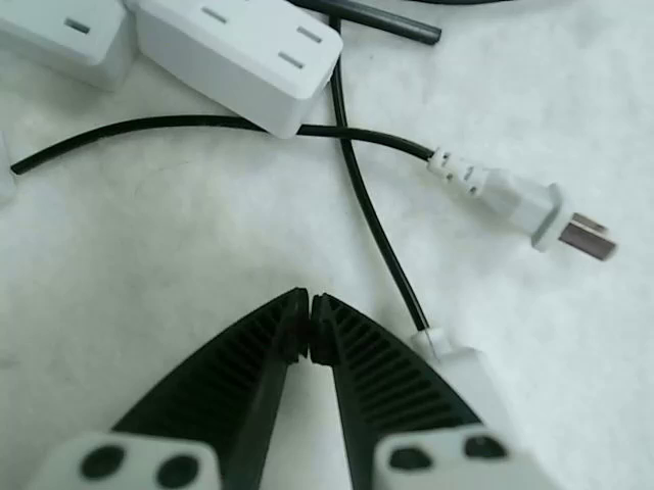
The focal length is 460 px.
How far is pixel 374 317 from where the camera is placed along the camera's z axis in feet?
0.452

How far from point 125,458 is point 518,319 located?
0.110 metres

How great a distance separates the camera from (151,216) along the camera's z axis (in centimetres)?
14.0

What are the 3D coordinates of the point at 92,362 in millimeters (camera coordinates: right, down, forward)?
(-72, 34, 136)

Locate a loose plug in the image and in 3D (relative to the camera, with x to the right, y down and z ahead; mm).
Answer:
(521,204), at (50, -11, 126)

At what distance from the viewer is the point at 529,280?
5.45 inches

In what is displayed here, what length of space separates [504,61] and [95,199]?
0.435 feet

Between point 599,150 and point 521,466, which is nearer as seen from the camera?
point 521,466

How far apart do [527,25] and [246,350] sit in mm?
130

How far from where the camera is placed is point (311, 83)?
12.0cm

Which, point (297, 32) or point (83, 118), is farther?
point (83, 118)

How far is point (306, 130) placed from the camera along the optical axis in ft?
0.452

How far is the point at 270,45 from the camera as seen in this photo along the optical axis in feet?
0.385

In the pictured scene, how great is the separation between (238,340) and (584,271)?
0.103 meters

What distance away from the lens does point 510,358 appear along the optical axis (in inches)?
5.36

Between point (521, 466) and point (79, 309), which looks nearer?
point (521, 466)

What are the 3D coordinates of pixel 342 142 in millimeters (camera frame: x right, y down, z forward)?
(1, -31, 140)

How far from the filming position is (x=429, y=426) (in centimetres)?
8.3

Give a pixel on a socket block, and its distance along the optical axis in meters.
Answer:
[240,46], 0.117 meters
